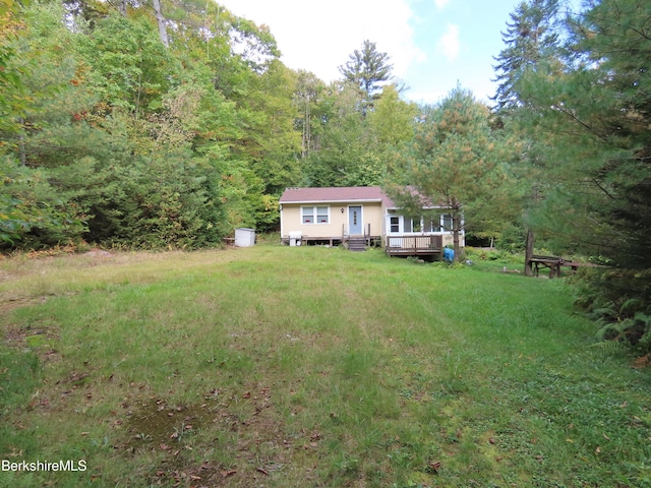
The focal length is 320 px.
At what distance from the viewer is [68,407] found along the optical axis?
2766 millimetres

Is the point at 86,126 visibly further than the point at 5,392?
Yes

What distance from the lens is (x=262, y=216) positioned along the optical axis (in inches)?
913

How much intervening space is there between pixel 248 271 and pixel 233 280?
1.17m

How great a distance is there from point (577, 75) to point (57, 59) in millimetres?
15553

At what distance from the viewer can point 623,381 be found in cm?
340

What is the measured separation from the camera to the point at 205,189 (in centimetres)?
1468

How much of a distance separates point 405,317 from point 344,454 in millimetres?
3325

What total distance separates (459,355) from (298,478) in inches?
106

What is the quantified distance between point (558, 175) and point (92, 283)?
8.84 metres

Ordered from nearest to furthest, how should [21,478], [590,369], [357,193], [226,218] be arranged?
1. [21,478]
2. [590,369]
3. [226,218]
4. [357,193]

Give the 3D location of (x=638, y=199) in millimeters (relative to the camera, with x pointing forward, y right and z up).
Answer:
(3891, 3842, 543)

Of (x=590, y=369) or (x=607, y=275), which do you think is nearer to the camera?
(x=590, y=369)

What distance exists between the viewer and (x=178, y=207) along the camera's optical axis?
13180 mm

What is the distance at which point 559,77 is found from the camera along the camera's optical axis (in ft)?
14.0

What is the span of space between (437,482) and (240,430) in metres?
1.55

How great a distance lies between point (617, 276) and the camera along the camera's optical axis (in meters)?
4.93

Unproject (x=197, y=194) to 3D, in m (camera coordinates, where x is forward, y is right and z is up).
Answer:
(13.69, -5.52, 2.13)

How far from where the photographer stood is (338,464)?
2.24 m

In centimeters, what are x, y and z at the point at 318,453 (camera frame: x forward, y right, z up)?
(237, -5, -157)

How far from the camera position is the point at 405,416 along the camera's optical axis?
281cm

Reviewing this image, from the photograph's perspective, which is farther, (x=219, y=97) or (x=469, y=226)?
(x=219, y=97)

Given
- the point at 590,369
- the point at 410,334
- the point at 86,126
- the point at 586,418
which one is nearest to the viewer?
the point at 586,418
